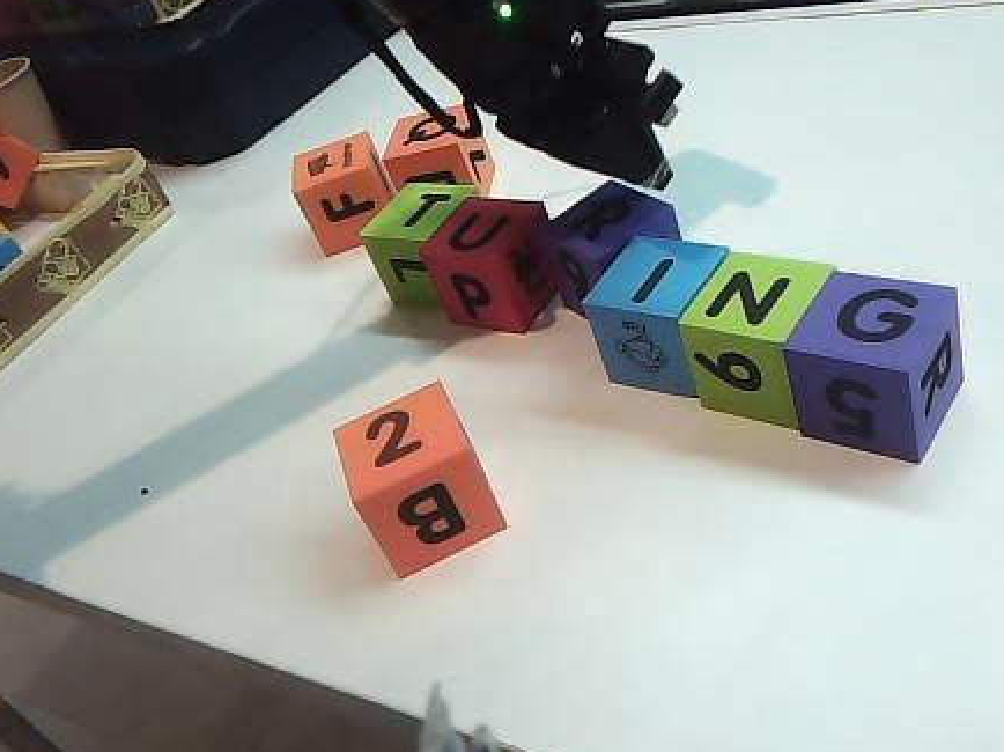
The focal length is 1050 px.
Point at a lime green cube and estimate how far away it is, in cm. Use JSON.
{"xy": [741, 320], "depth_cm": 42.5}
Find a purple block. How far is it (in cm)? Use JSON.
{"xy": [875, 362], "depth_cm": 38.5}
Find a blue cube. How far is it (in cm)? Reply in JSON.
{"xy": [653, 281], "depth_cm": 46.2}
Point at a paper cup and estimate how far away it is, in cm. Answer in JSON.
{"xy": [1, 96], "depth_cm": 83.7}
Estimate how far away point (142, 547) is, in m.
0.506
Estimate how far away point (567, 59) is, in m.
0.436
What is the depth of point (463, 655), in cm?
40.1
